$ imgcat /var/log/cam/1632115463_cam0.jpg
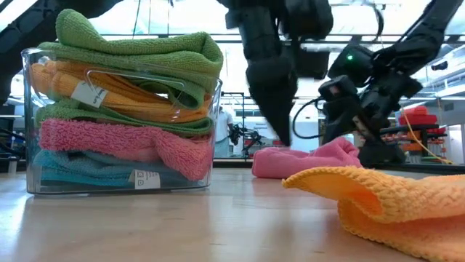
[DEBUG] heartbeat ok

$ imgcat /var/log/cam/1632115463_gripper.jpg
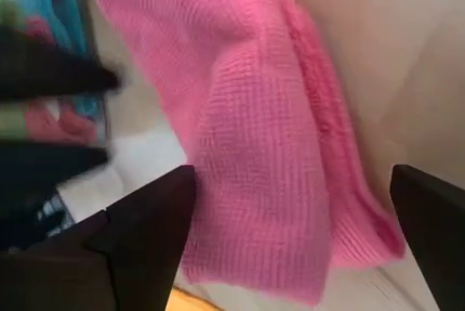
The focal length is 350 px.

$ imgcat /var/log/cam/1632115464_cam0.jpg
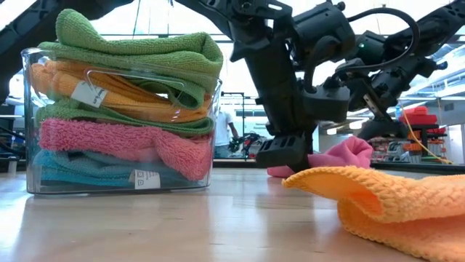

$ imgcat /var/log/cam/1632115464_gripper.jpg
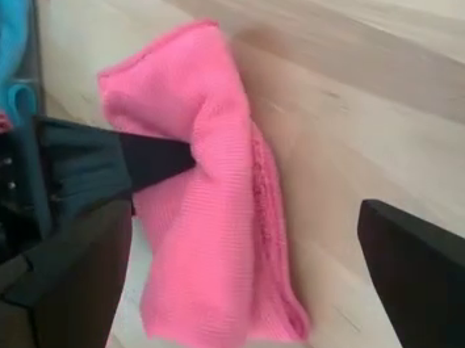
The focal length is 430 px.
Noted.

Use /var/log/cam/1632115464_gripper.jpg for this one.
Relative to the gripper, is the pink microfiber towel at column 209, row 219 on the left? Yes
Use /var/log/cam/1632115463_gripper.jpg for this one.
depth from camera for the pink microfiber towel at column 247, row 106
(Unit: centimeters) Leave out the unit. 9.8
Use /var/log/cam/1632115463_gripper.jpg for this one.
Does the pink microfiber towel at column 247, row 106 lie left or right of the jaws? left
